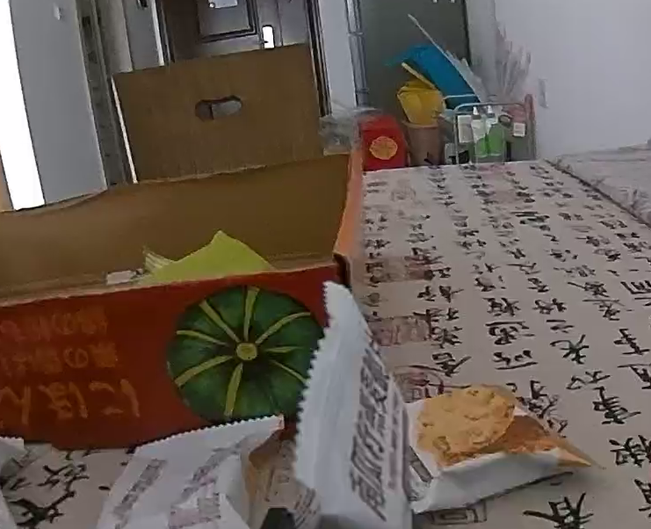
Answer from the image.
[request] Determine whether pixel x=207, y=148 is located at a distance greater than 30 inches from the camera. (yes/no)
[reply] Yes
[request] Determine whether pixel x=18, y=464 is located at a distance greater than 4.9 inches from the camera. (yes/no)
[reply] Yes
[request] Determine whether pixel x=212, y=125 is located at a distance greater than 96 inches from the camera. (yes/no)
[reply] No
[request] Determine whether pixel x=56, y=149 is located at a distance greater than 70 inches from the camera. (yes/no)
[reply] Yes
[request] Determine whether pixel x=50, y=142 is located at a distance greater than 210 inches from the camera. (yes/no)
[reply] No
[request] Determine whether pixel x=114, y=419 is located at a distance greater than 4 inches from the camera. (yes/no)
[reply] Yes
